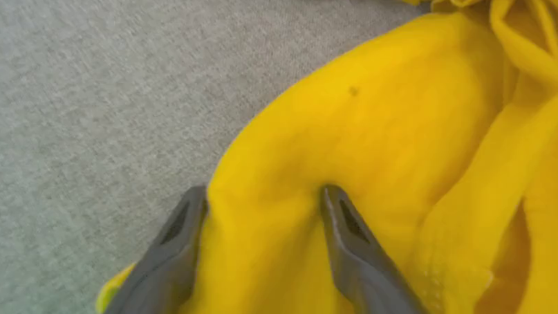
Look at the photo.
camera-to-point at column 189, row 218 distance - 8.7 centimetres.
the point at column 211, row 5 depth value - 12.2 centimetres.
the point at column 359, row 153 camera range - 10.3 centimetres.
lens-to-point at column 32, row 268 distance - 8.4 centimetres.
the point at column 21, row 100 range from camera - 9.9 centimetres.
